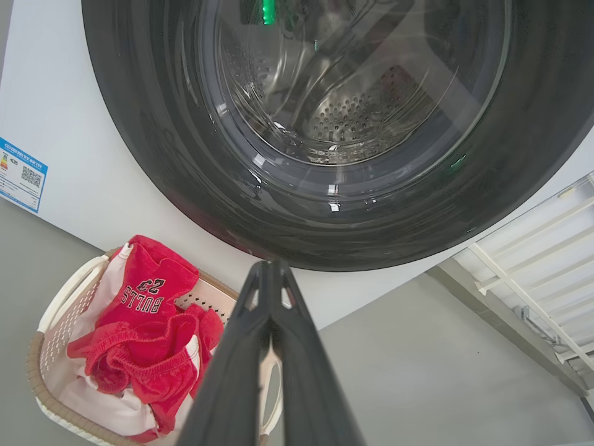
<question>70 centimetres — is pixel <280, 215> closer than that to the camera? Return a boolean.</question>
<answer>True</answer>
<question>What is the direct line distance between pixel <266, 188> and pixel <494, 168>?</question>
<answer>The estimated distance from pixel <494, 168> to pixel <266, 188> is 27.3 centimetres.</answer>
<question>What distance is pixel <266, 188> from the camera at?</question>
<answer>The picture puts pixel <266, 188> at a depth of 41.1 centimetres.</answer>
